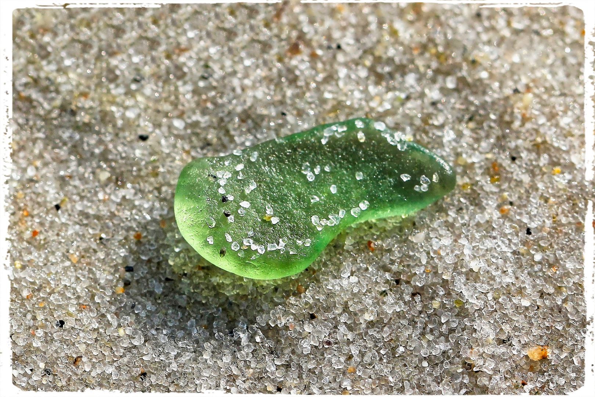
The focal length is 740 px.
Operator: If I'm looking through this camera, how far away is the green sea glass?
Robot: That's 5.4 cm.
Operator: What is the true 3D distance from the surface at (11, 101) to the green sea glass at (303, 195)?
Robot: roughly 2.5 cm
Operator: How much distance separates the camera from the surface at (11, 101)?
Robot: Depth: 6.0 cm.
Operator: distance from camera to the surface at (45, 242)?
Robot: About 5.7 cm.
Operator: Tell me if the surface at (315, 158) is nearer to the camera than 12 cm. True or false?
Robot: true
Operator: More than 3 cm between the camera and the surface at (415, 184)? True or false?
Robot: true
